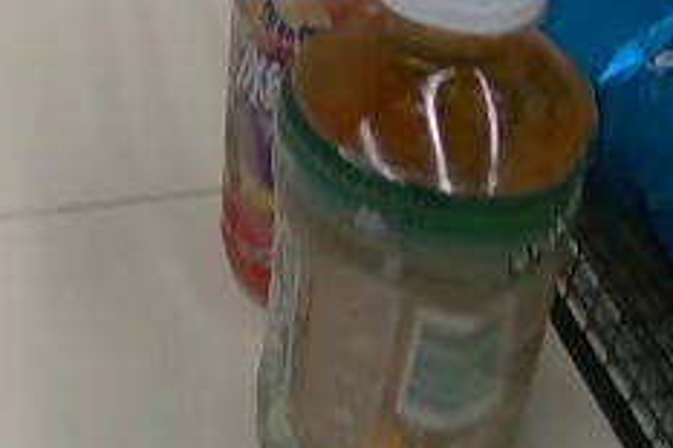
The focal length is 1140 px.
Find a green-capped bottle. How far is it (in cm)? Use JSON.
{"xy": [431, 125], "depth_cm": 20.1}
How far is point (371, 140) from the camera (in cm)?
20.3
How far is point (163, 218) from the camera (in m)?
0.35
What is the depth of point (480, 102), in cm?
20.1
